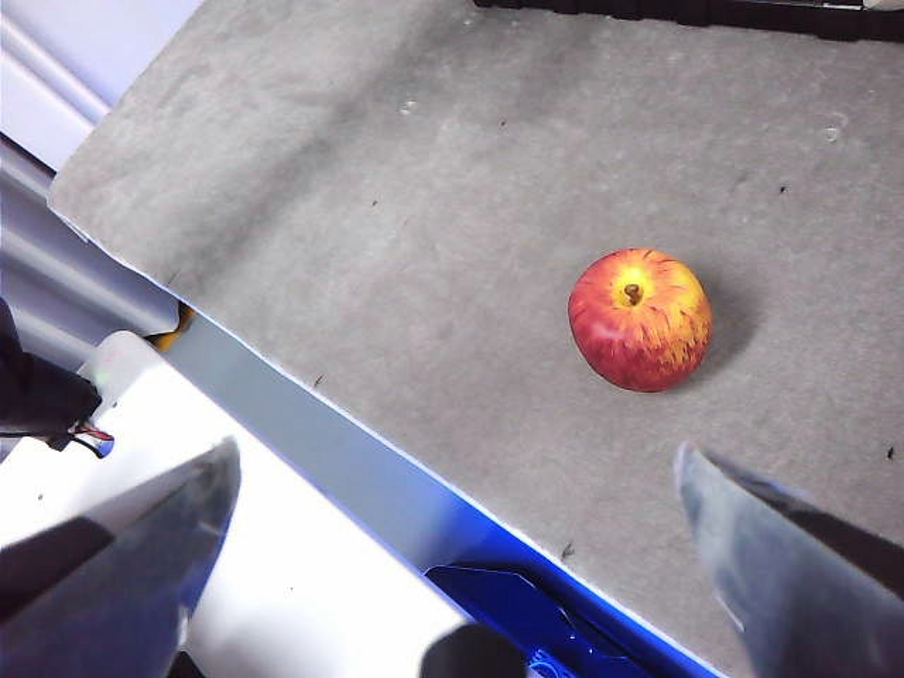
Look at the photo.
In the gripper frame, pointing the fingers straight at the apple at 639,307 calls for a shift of 8.8 centimeters to the right and 2.8 centimeters down.
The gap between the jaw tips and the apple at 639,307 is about 20.5 centimeters.
